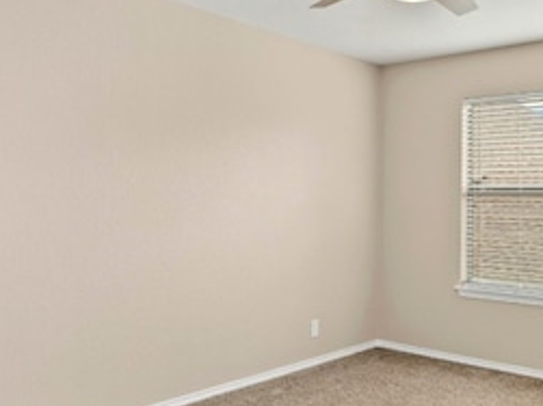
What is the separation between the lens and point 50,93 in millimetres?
3341

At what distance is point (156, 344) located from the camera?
12.7 ft

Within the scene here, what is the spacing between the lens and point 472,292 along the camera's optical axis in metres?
4.84

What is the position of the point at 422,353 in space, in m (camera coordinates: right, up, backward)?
(1.21, -1.19, -5.14)

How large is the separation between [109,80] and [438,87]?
2664 mm

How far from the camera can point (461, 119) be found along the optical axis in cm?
493

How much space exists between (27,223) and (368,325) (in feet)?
10.0

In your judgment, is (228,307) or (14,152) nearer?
(14,152)

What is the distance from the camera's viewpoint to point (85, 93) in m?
3.48

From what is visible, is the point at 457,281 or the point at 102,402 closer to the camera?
the point at 102,402

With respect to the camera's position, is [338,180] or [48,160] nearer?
[48,160]

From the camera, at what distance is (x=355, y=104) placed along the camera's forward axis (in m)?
5.24

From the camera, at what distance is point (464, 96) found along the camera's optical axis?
193 inches

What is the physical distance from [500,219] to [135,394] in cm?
286

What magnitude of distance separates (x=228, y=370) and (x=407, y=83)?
2.69 meters

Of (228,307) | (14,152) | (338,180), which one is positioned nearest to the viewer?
(14,152)

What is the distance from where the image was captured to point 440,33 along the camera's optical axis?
14.2 feet

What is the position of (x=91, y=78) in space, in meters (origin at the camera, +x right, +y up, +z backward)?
(-0.94, 0.66, -3.51)

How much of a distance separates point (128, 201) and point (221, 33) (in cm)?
128

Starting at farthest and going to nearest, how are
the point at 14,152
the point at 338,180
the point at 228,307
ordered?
the point at 338,180 → the point at 228,307 → the point at 14,152

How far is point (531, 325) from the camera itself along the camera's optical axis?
4545mm

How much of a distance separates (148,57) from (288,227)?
1601 mm

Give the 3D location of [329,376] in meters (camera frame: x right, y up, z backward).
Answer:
(0.42, -1.22, -4.58)
